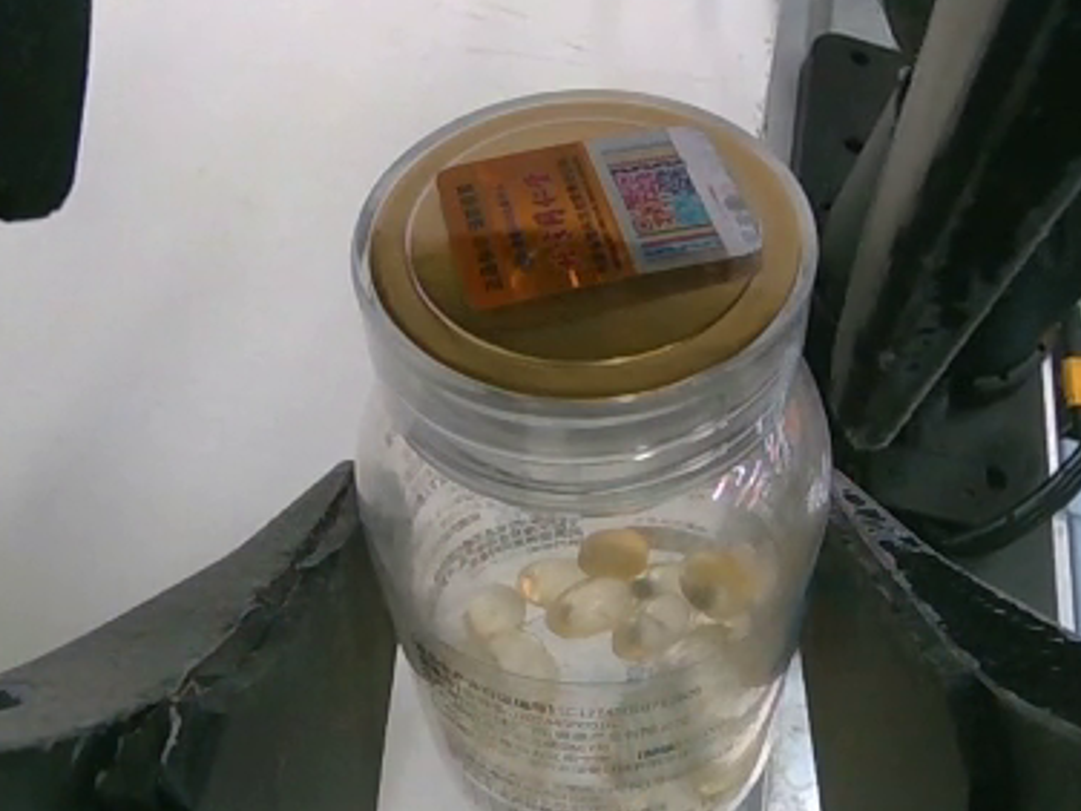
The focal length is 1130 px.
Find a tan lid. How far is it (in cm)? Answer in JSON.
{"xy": [642, 332], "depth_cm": 9.6}
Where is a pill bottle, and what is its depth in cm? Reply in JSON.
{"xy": [596, 447], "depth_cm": 9.9}
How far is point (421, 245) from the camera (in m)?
0.10
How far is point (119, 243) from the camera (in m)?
0.26
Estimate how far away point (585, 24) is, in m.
0.34
